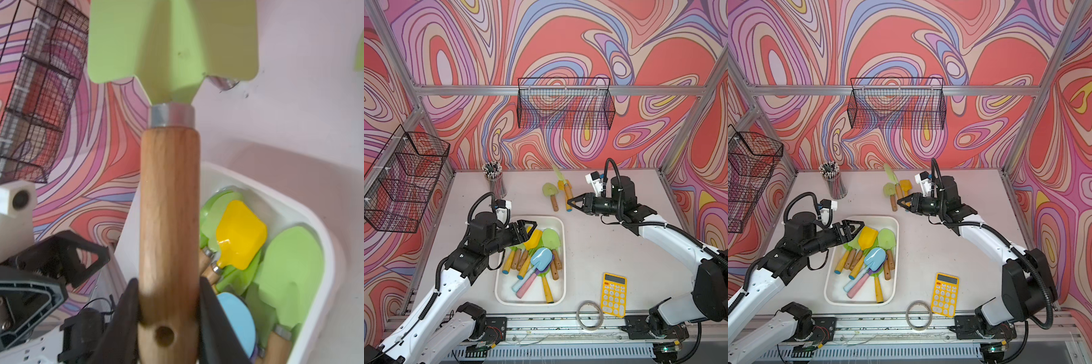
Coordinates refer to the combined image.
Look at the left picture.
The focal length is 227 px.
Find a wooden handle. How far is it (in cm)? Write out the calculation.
Position in the image: (170, 204)
Edges: (139, 233), (198, 233)
Size in pixels = 198 − 139 = 59 px
Real size ≈ 2.1 cm
Depth = focal length × real size ÷ size in pixels = 227 × 2.1 ÷ 59 = 8.1 cm
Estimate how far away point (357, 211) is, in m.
0.244
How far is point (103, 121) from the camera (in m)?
0.689
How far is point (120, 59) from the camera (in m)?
0.094
